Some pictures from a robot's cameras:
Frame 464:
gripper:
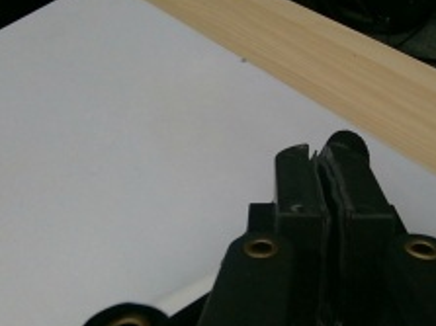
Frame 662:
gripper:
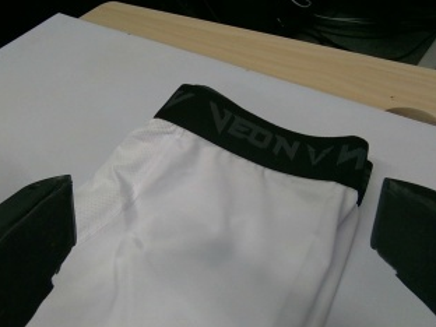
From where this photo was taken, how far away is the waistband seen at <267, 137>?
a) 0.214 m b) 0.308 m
a) 0.214 m
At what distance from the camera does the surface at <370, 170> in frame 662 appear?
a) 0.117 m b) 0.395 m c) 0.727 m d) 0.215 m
d) 0.215 m
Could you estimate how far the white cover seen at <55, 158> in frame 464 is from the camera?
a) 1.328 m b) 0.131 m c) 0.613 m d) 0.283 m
d) 0.283 m
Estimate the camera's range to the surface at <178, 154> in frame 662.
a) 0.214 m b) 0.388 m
a) 0.214 m
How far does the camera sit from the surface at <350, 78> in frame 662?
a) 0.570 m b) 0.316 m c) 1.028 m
b) 0.316 m
